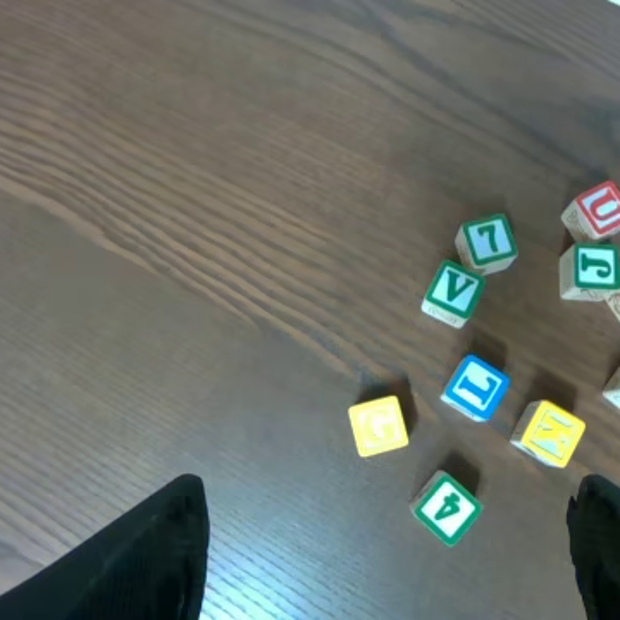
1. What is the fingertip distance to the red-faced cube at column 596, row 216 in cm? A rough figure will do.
31 centimetres
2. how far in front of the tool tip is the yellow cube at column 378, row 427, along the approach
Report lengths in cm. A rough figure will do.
20 centimetres
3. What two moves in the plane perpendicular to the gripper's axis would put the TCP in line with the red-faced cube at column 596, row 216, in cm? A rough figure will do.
14 centimetres to the right, 3 centimetres down
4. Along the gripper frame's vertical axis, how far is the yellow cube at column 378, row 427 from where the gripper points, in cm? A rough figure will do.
14 centimetres down
